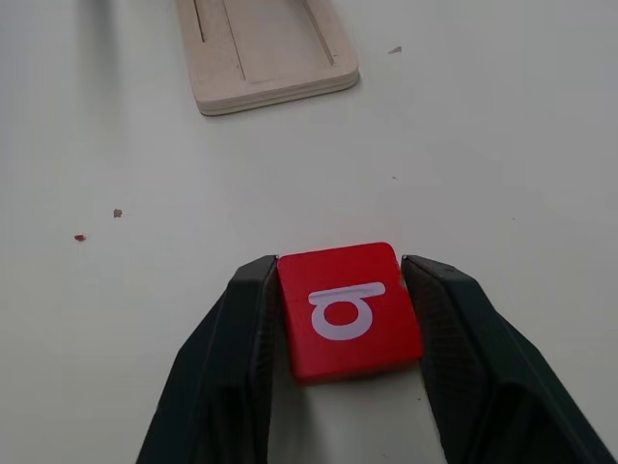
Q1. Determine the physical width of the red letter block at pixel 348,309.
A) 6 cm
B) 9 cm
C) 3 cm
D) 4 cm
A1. C

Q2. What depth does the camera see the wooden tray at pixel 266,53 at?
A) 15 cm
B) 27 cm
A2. A

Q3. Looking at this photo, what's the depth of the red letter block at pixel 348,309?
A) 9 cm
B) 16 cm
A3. A

